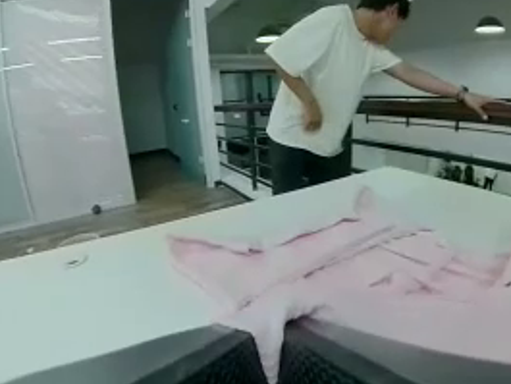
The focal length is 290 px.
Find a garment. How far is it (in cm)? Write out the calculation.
Pixel: (294, 168)
Endpoints: (270, 167), (349, 167)
Size in the image = 349 − 270 = 79 px
Actual size ≈ 39.0 cm
Distance from the camera = focal length × actual size / size in the image = 290 × 39.0 / 79 = 143.2 cm
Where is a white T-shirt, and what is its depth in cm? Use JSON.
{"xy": [324, 51], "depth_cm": 106.9}
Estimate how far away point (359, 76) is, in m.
1.168
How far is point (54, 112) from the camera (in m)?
2.453
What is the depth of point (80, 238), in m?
2.297
